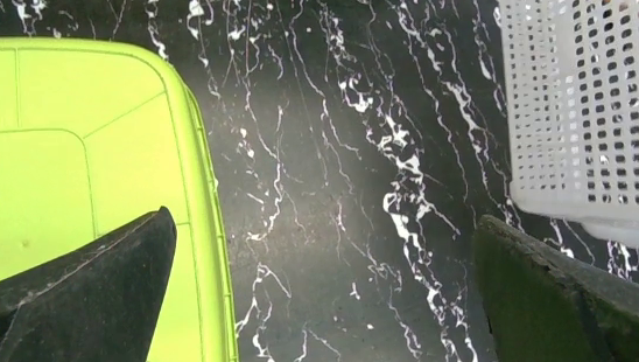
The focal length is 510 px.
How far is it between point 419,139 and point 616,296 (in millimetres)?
474

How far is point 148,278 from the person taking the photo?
12.9 centimetres

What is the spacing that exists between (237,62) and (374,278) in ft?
0.838

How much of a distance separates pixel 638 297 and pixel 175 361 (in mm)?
312

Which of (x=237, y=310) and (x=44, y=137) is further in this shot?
(x=237, y=310)

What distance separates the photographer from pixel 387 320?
48.0 cm

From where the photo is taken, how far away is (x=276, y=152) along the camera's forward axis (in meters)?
0.496

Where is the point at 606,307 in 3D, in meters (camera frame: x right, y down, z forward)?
(0.047, 0.021, 0.082)

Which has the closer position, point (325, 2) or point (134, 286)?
point (134, 286)

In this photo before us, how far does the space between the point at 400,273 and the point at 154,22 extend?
1.141 ft

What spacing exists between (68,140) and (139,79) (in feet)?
0.229

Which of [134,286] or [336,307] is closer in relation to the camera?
[134,286]

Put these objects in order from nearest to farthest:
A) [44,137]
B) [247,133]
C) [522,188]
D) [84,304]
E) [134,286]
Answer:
1. [84,304]
2. [134,286]
3. [44,137]
4. [522,188]
5. [247,133]

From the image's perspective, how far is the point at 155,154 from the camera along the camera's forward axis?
1.240 ft

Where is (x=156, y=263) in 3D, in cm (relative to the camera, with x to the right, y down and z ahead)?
(-4.3, 2.2, 13.4)

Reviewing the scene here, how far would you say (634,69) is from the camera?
33.3cm

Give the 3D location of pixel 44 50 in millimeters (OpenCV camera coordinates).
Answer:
(-206, -98, 375)

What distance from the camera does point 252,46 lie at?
0.523m

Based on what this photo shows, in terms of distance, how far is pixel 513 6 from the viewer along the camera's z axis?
1.481 ft

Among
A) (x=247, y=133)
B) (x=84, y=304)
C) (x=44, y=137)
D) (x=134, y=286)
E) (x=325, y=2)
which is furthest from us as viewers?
(x=325, y=2)

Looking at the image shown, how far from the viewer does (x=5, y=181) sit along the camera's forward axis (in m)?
0.342

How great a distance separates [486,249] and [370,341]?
0.355 m

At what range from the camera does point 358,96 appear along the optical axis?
0.545 meters
